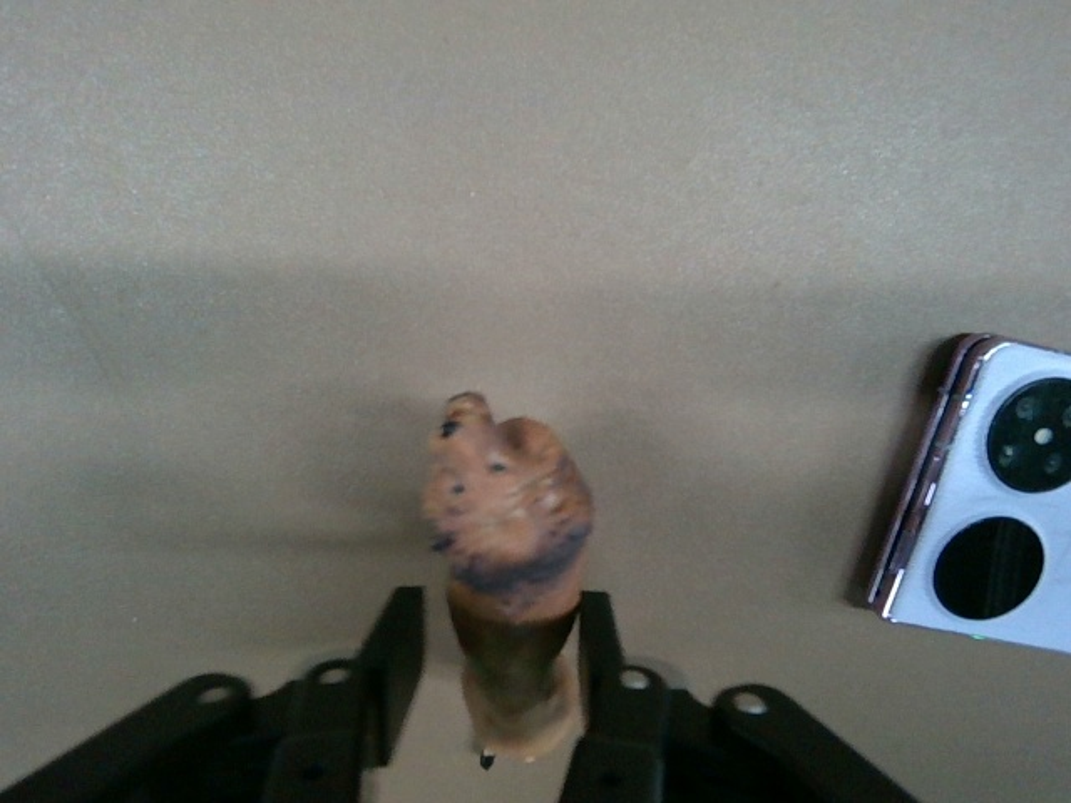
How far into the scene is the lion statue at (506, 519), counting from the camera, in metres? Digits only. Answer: 0.11
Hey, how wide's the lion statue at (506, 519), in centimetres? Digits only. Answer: 3
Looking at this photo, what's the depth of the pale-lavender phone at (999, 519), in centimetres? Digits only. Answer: 18
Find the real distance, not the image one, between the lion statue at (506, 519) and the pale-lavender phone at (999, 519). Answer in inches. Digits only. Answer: 6
